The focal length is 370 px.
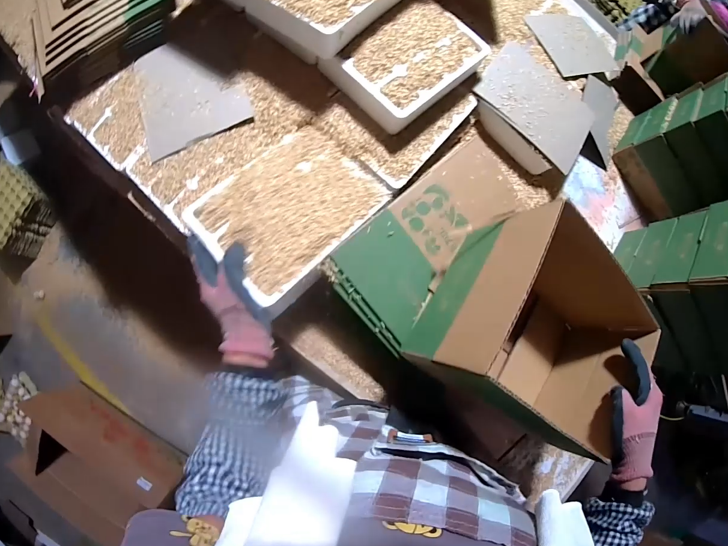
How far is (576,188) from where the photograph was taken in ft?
2.25

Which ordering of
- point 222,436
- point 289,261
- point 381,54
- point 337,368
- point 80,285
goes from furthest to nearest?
point 80,285 → point 337,368 → point 381,54 → point 289,261 → point 222,436

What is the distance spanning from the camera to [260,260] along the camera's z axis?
1.414 feet

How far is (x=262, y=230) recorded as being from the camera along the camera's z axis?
44.5cm

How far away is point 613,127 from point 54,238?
1971 mm

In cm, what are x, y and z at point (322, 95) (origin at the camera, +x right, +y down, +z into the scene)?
(-6.3, -28.5, 54.2)

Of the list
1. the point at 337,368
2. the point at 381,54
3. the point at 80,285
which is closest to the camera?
the point at 381,54

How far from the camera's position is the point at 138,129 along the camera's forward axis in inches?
19.44

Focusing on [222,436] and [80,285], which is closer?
[222,436]

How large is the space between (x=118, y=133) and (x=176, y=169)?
144 millimetres

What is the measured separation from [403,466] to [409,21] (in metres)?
0.60

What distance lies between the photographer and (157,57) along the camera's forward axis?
50.1 cm

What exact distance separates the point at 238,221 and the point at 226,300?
0.362 ft

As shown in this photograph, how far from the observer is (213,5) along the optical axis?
0.53 m

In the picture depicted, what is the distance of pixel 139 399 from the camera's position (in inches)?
43.67

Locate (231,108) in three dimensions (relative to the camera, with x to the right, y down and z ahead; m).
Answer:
(-0.206, -0.258, 0.511)

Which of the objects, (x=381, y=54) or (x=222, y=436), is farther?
(x=381, y=54)

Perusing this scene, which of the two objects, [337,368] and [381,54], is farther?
[337,368]

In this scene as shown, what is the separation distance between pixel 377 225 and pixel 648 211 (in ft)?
2.33

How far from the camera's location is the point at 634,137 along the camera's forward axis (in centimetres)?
63.7

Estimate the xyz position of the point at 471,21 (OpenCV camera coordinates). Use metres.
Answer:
(0.223, -0.495, 0.584)

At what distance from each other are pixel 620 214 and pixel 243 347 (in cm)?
82.0

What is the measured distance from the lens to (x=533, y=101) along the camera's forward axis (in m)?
0.57
